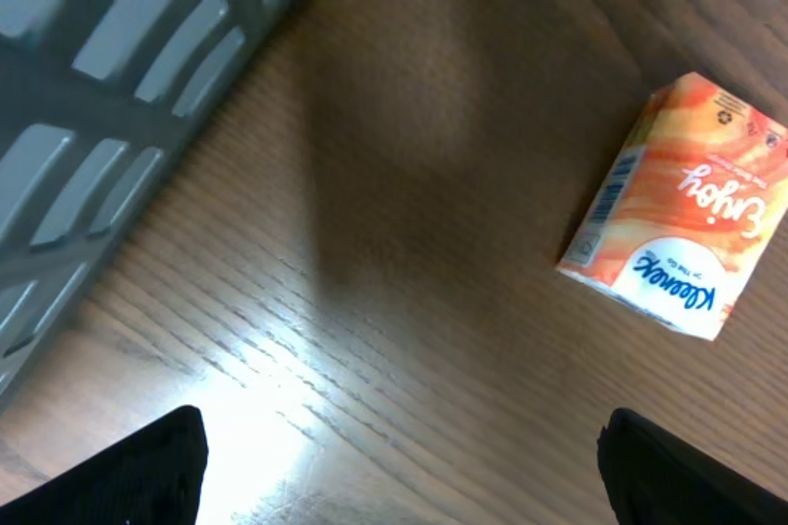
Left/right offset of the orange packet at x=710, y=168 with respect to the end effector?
10.2 cm right
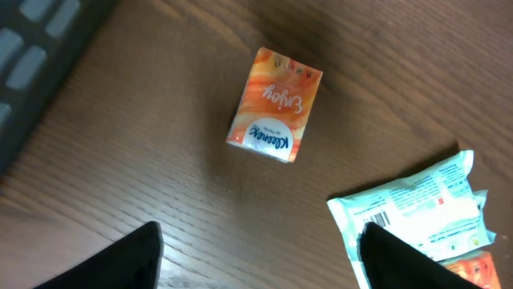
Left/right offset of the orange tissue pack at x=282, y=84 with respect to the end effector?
1.9 cm right
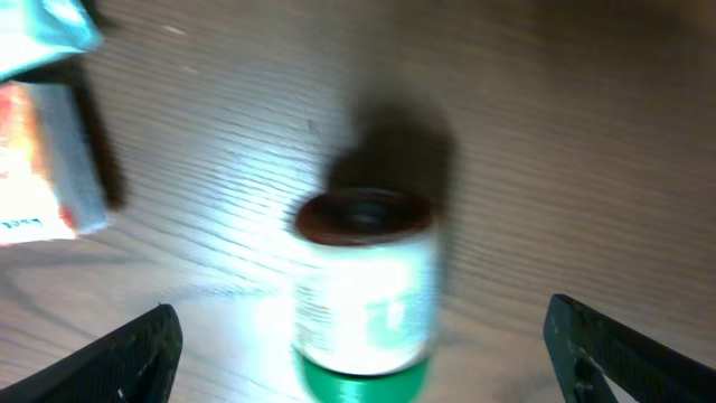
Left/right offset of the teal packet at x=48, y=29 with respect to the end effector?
13.0 cm left
